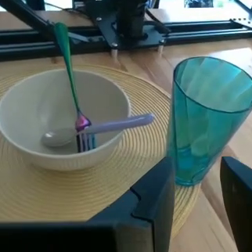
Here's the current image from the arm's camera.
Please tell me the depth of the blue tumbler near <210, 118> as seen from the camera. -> The blue tumbler near <210, 118> sits about 0.225 metres away.
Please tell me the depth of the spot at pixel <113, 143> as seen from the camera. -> The spot at pixel <113, 143> sits about 0.300 metres away.
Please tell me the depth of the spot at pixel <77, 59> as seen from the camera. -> The spot at pixel <77, 59> sits about 0.520 metres away.
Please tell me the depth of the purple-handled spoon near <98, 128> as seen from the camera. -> The purple-handled spoon near <98, 128> sits about 0.319 metres away.
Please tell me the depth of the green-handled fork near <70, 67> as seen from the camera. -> The green-handled fork near <70, 67> sits about 0.372 metres away.
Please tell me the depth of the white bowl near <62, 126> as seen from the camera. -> The white bowl near <62, 126> sits about 0.401 metres away.
